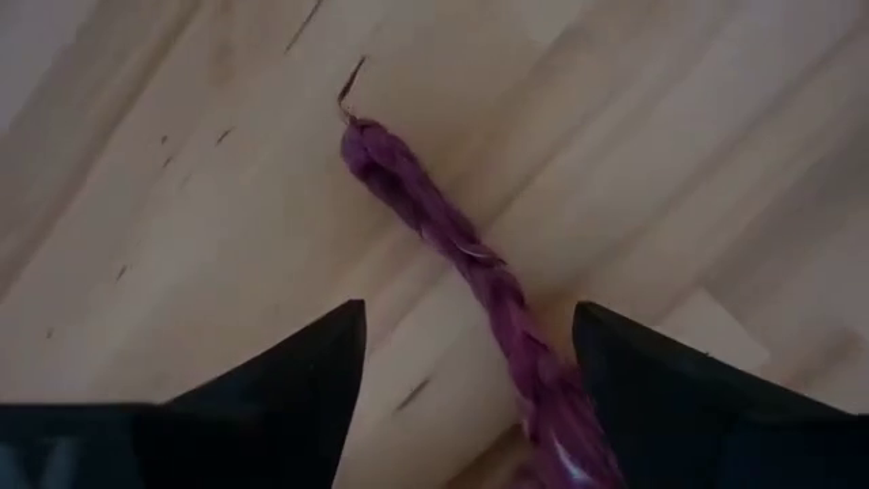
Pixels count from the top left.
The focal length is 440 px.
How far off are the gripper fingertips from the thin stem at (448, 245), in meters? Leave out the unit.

0.041

